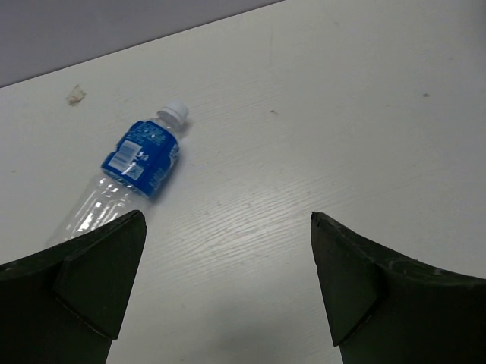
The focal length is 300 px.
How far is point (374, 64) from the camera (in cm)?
40.8
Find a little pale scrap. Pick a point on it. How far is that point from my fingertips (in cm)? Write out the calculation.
Where the fingertips would meet: at (226, 218), depth ≈ 14.9 cm
Little pale scrap: at (74, 94), depth ≈ 39.8 cm
Forward = object depth - fingertip depth = 39.8 - 14.9 = 24.9 cm
Right of the fingertips ≈ -21.4 cm
Down from the fingertips ≈ -13.9 cm
Straight-line distance = √(forward² + right² + down²) = √(24.9² + (-21.4)² + (-13.9)²) = 35.7 cm
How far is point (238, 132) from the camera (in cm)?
38.1
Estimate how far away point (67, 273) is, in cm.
8.4
